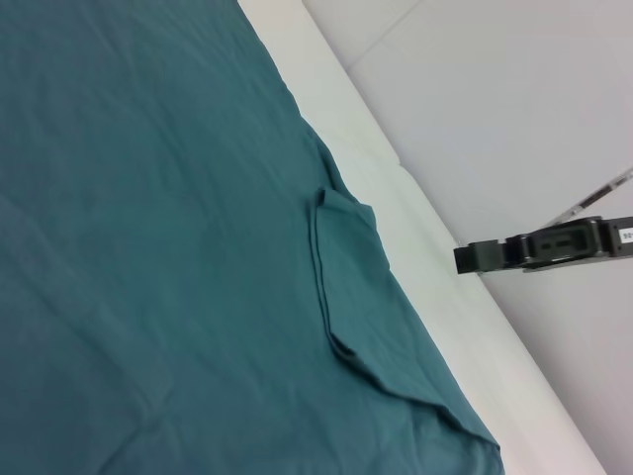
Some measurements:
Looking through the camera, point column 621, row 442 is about 743 mm away.
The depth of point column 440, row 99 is 864 mm.
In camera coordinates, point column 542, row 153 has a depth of 785 mm.
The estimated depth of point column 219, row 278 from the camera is 344 mm.
